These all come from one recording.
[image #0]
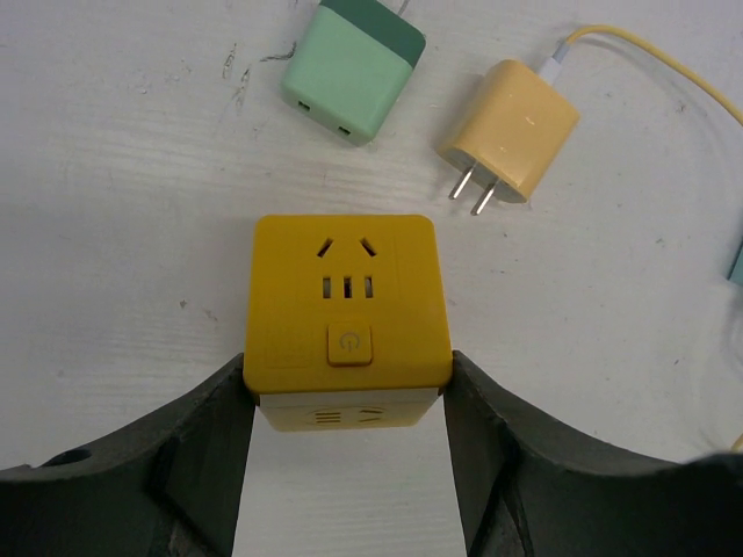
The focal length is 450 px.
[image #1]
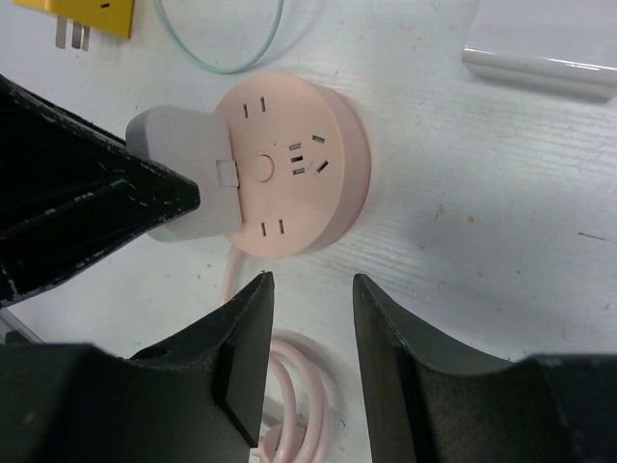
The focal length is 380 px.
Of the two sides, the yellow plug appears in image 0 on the right.
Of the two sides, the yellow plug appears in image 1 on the left.
